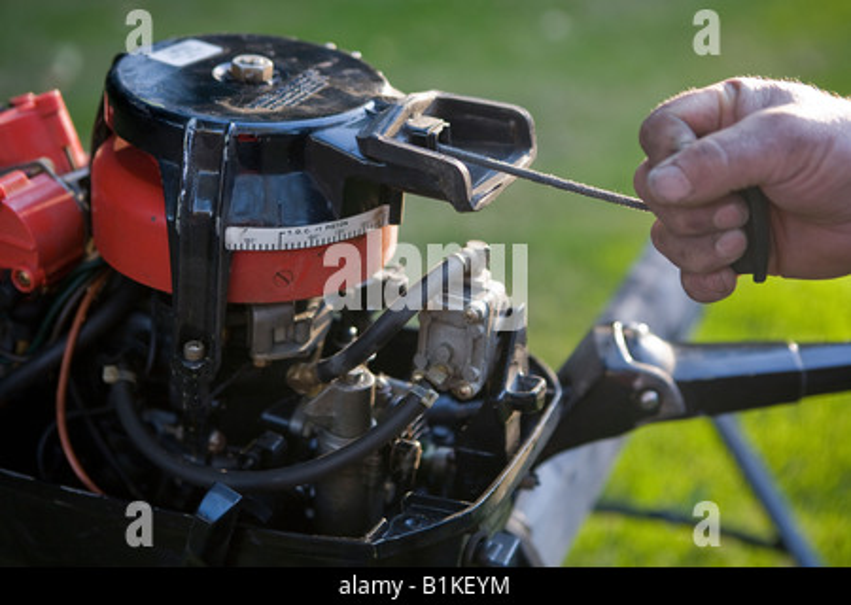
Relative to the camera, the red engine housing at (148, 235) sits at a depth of eighty-eight centimetres.
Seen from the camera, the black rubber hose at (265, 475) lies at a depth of ninety centimetres.
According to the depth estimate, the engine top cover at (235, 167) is eighty-five centimetres from the camera.
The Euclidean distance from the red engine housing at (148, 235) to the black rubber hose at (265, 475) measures fifteen centimetres.
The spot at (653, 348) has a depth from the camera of one hundred five centimetres.
